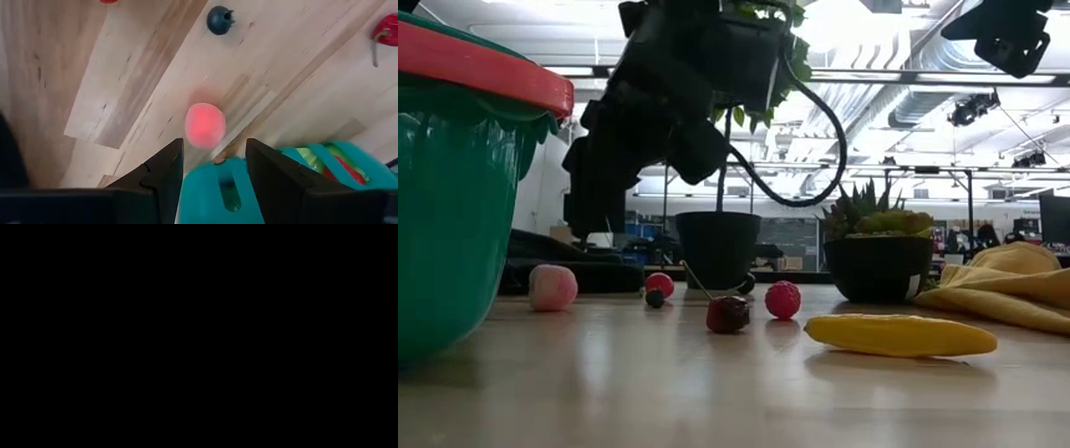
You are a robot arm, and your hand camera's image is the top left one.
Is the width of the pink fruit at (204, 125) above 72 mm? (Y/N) N.
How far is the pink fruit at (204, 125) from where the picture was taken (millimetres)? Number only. 141
